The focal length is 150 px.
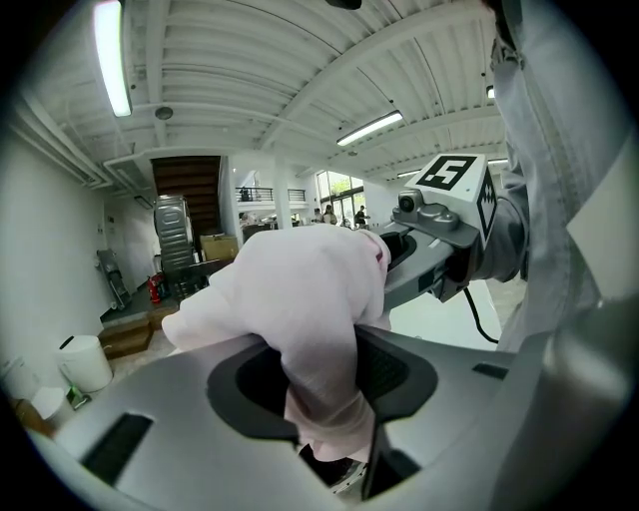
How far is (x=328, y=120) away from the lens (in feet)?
6.69

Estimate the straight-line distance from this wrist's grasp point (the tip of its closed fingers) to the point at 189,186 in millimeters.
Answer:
3892

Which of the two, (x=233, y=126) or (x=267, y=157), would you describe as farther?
(x=267, y=157)

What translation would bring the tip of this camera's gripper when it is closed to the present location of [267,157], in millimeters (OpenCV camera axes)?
(-1073, -2007, 2506)

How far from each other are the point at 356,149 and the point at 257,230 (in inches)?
112.86

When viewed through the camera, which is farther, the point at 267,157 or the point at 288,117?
the point at 267,157

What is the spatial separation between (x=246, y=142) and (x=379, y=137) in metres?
2.63

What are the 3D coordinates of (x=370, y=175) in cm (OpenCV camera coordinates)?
(177.2, -279.8, 479.0)

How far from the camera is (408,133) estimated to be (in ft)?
6.95

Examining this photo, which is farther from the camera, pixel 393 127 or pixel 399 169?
pixel 399 169

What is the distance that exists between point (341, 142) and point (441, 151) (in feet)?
10.33

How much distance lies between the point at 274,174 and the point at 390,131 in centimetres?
252.0

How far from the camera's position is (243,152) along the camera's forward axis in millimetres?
2235

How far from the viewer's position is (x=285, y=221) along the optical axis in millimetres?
2886

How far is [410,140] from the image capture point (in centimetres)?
266.1

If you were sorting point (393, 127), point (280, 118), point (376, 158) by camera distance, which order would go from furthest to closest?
point (376, 158) > point (393, 127) > point (280, 118)

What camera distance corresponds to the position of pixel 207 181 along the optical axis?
252.0 centimetres

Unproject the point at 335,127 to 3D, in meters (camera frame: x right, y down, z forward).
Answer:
(0.283, -2.322, 2.252)

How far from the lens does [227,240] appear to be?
218.9 centimetres

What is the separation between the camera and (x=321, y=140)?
2.68 meters

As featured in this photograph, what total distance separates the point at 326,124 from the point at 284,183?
4.534 ft

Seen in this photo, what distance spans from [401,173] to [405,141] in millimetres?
1707

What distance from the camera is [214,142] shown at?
1.81m

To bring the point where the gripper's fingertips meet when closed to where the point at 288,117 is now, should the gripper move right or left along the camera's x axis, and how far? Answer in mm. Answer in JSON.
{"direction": "left", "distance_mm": 459}

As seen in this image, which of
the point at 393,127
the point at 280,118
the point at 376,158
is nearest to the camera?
the point at 280,118

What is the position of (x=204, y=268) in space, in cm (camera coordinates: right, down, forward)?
(-147.3, 18.3, 163.2)
